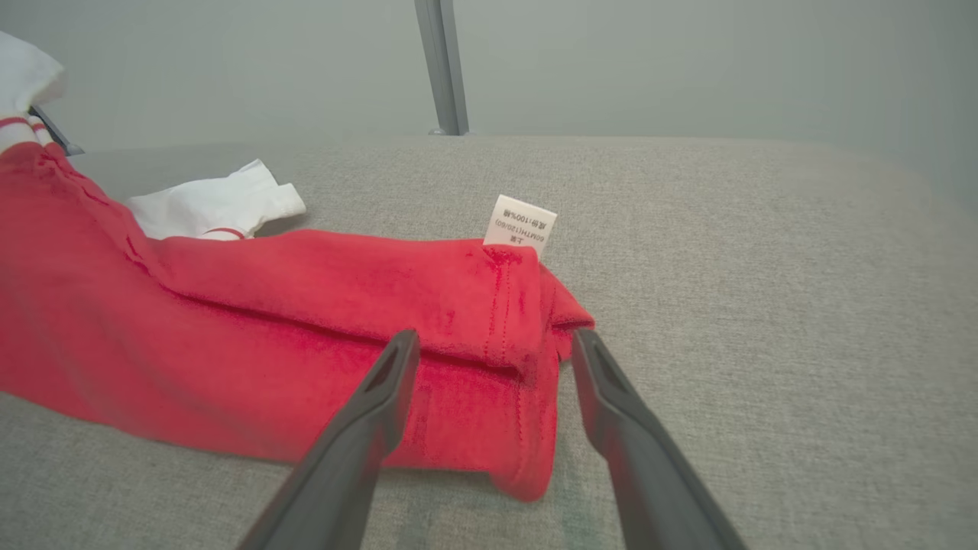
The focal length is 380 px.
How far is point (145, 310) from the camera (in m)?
0.152
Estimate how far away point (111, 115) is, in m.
0.780
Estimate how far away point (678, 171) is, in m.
0.280
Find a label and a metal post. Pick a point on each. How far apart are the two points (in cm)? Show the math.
Label: at (519, 221), depth ≈ 15.6 cm
Metal post: at (441, 69), depth ≈ 59.4 cm
Gap across the image ≈ 35.0 cm
Depth gap = 59.4 - 15.6 = 43.8 cm
Distance = √(gap across the image² + depth gap²) = √(35.0² + 43.8²) = 56.1 cm
